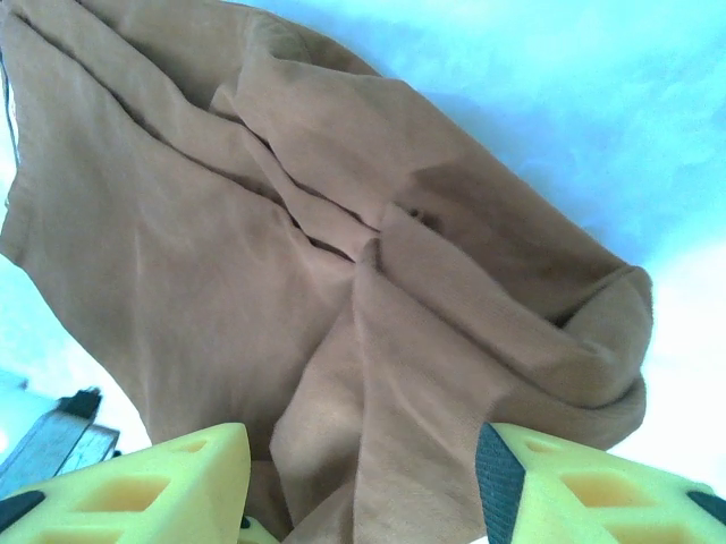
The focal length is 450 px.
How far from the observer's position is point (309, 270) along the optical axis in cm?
20.0

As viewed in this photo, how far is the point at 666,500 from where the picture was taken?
62 millimetres

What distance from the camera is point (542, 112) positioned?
0.495 ft

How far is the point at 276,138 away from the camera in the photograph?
0.586ft

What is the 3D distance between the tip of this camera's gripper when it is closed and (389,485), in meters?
0.050

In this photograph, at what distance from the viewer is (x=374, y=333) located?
0.139 m

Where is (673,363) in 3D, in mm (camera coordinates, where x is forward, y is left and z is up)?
(145, -102, -28)

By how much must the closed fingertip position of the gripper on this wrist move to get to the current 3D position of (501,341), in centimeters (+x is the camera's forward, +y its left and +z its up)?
(2.3, -3.6, 1.8)

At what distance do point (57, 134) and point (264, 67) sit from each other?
0.658ft

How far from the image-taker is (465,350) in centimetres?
12.1

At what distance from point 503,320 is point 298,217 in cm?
10.4

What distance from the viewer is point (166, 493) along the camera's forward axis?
0.211 ft

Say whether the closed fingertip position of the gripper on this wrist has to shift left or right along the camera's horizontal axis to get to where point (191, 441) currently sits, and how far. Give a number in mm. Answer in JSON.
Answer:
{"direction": "left", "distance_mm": 32}

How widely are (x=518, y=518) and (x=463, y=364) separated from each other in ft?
0.171

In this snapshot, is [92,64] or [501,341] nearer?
[501,341]

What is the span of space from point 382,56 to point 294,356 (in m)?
0.137

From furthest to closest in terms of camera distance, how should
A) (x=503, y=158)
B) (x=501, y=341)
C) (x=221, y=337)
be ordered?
(x=221, y=337) → (x=503, y=158) → (x=501, y=341)

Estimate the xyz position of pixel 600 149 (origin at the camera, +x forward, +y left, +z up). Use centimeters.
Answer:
(14.4, -7.7, 4.2)

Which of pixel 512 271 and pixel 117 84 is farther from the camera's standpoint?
pixel 117 84

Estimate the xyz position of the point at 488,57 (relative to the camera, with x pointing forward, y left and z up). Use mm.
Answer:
(157, -44, 78)

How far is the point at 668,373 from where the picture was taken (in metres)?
0.147

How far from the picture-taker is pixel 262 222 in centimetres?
21.1

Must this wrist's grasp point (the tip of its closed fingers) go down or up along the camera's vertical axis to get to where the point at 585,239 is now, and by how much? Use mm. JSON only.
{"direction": "up", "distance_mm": 47}

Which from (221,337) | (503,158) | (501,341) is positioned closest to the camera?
(501,341)

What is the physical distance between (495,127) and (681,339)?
0.309ft

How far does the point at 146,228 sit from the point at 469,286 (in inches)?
8.20

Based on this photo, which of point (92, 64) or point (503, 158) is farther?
point (92, 64)
